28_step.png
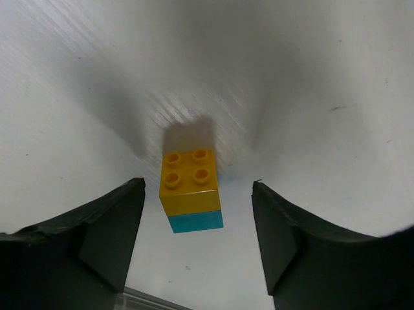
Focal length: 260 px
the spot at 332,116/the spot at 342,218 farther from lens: the spot at 342,218
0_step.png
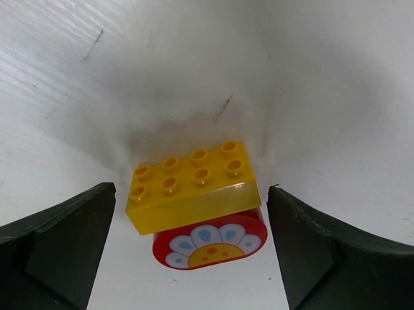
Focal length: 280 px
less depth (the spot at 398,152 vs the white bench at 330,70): the white bench at 330,70
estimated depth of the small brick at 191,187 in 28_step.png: 0.136 meters
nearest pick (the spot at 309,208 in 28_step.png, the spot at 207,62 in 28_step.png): the spot at 207,62 in 28_step.png
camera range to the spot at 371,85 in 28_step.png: 0.131 meters
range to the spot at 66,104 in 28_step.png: 0.129 meters
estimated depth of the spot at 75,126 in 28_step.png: 0.138 meters
